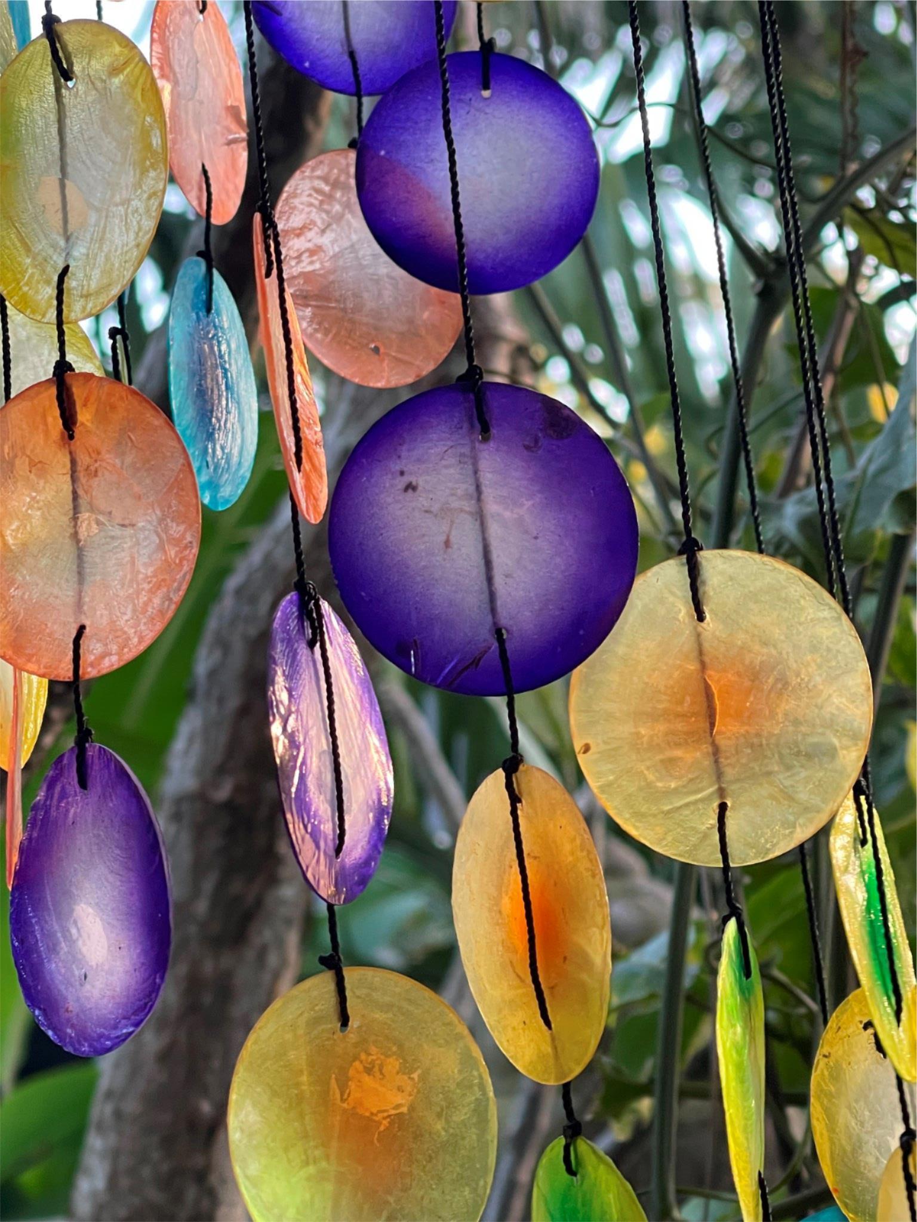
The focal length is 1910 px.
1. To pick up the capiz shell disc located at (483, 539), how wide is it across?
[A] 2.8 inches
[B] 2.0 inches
B
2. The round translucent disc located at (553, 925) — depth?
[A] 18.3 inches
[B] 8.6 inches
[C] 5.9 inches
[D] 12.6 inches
D
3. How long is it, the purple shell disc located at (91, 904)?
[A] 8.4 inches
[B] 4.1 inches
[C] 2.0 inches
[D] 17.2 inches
C
